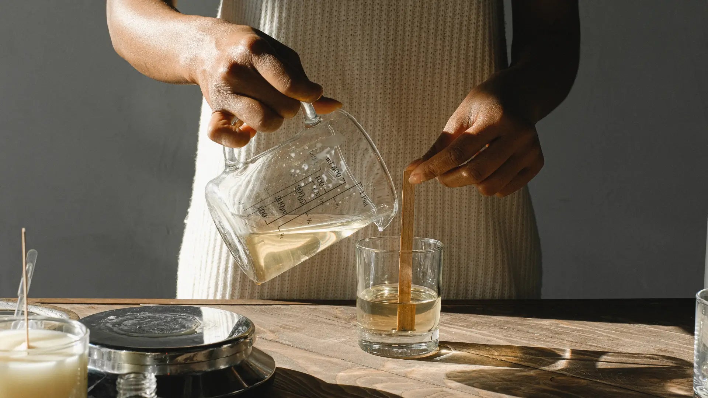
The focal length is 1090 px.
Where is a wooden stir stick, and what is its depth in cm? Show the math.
Pixel: (406, 258)
Edges: (404, 331), (407, 171)
Size in the image = √((407 - 404)² + (331 - 171)²) = 160 px
True size ≈ 12.9 cm
Depth = focal length × true size / size in the image = 1090 × 12.9 / 160 = 87.9 cm
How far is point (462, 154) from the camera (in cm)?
89.1
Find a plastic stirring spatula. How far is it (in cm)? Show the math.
Pixel: (29, 281)
Edges: (16, 316), (34, 249)
Size in the image = √((34 - 16)² + (316 - 249)²) = 69 px
True size ≈ 5.2 cm
Depth = focal length × true size / size in the image = 1090 × 5.2 / 69 = 82.1 cm
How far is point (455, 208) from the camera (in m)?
1.19
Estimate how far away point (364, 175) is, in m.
0.83
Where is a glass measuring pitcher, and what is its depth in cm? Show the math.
Pixel: (301, 195)
Edges: (221, 236), (379, 153)
Size in the image = √((379 - 221)² + (236 - 153)²) = 178 px
True size ≈ 13.6 cm
Depth = focal length × true size / size in the image = 1090 × 13.6 / 178 = 83.3 cm
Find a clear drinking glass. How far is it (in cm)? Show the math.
Pixel: (387, 296)
Edges: (397, 236), (398, 357)
Size in the image = √((398 - 397)² + (357 - 236)²) = 121 px
True size ≈ 9.9 cm
Depth = focal length × true size / size in the image = 1090 × 9.9 / 121 = 89.2 cm
